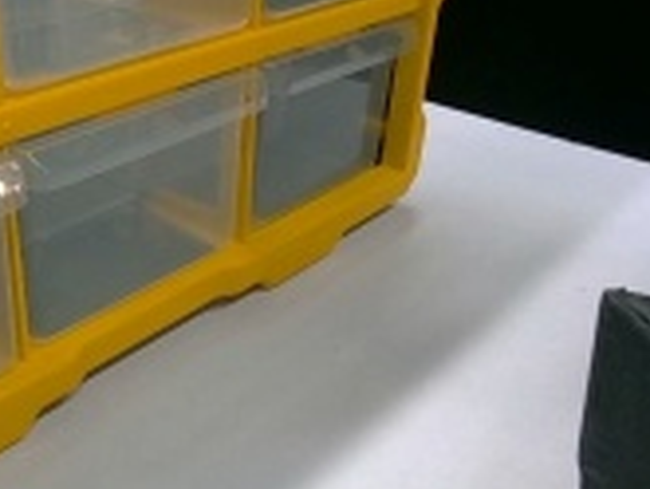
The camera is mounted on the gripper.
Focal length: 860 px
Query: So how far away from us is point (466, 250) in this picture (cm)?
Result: 44.4
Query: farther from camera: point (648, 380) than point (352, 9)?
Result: No
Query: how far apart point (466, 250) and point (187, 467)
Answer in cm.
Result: 20.9
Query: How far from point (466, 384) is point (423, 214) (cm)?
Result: 14.3
